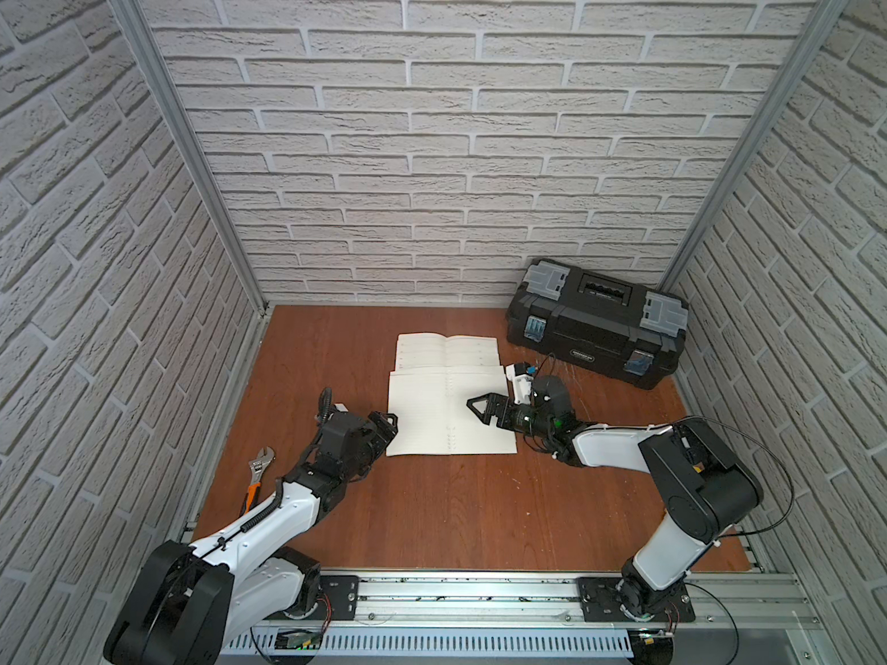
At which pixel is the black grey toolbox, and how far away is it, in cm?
(624, 332), 95.7 cm
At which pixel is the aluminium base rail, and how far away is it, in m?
(559, 593), 0.771 m
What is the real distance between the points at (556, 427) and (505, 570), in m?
0.299
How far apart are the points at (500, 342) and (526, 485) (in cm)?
40.5
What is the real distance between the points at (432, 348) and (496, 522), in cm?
46.8
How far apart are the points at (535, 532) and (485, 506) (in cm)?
11.2
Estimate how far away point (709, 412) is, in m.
1.025
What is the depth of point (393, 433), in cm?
78.2
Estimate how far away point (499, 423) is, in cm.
82.5
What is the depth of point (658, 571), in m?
0.618
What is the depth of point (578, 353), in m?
1.049
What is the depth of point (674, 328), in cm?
94.0
